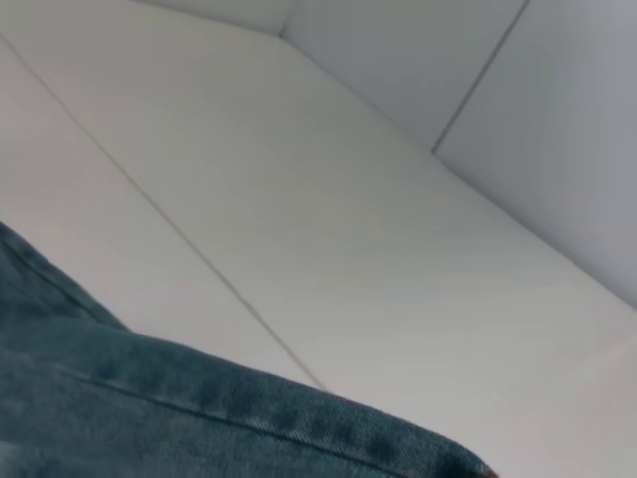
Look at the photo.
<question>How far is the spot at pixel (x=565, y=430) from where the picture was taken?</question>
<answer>45.9 cm</answer>
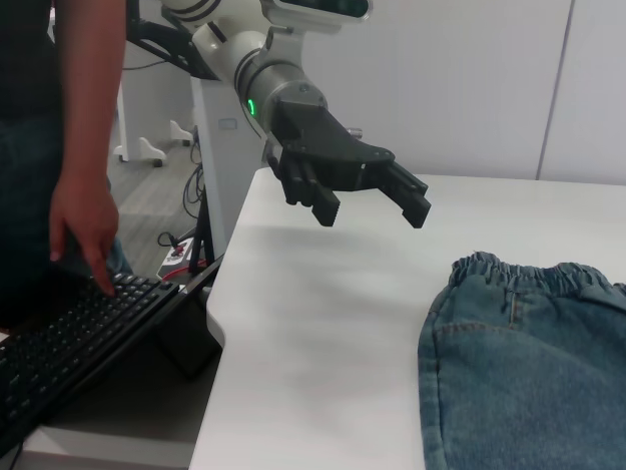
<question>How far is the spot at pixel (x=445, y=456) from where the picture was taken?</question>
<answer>34.2 cm</answer>
